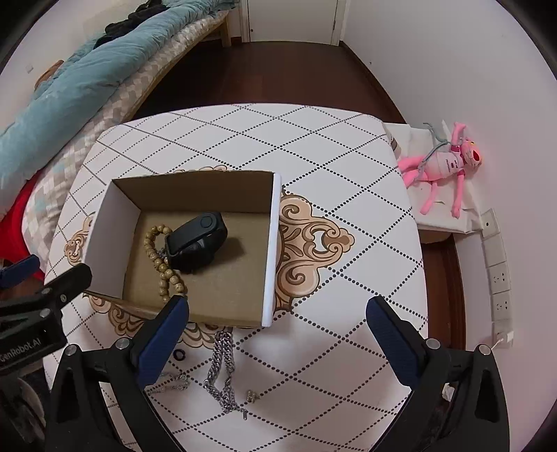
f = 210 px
<question>how far is it the small pendant at (x=251, y=395) to the open cardboard box at (x=272, y=243)
Measure in centimetres. Tell me briefly.</question>
<answer>That's roughly 15.1 centimetres.</answer>
<question>what is distance of the pink plush toy at (x=442, y=163) to the camera
Measure in centimetres. Tell me briefly.</question>
<answer>Roughly 50.6 centimetres.</answer>
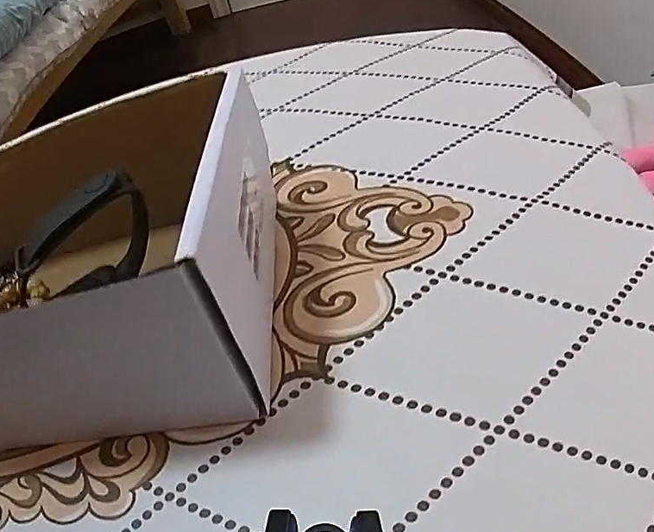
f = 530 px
<question>how far is it the box at (x=51, y=366) to the spot at (x=602, y=180)
Measure in centimetres. Tell me briefly.</question>
<answer>That's roughly 24.0 centimetres.</answer>
<question>what is distance of the round table at (x=543, y=409) to the camera
Measure in centimetres. Tell me briefly.</question>
<answer>Roughly 15.2 centimetres.</answer>
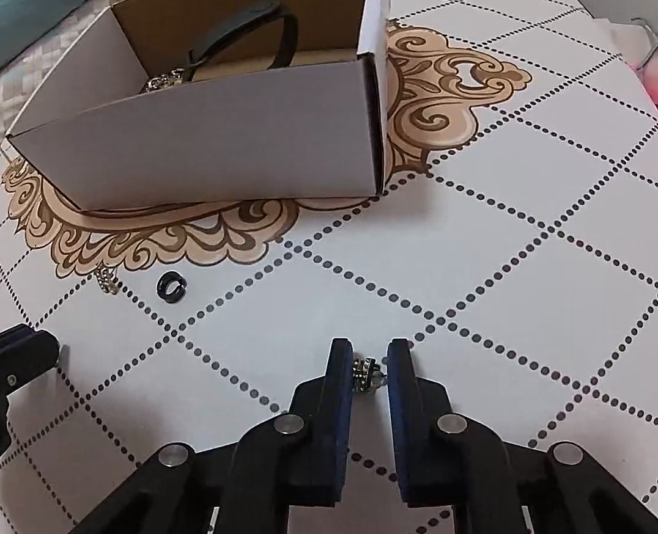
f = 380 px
<question>how far is it the charm at (x=109, y=281) to the spot at (x=593, y=49)
Measure in centimetres. Tell me briefly.</question>
<answer>That's roughly 32.9 centimetres.</answer>
<question>what is distance of the charm at (x=109, y=281) to the camera
Measure in centimetres. Tell me briefly.</question>
<answer>Roughly 16.4 centimetres.</answer>
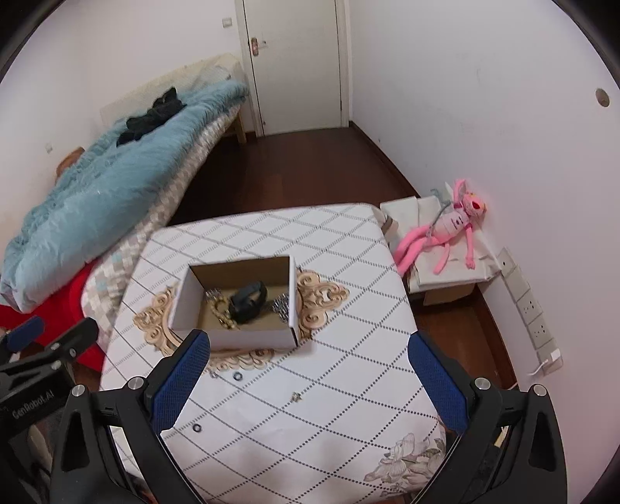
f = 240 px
<question>how far is it the pink plush toy at (x=446, y=229) to the spot at (x=320, y=98)
Measure in centimetres. Tell me briefly.</question>
<answer>That's roughly 185.8 centimetres.</answer>
<question>what is distance of the pink plush toy at (x=446, y=229) to the camera
Measure in centimetres. Tell me briefly.</question>
<answer>Roughly 74.0 centimetres.</answer>
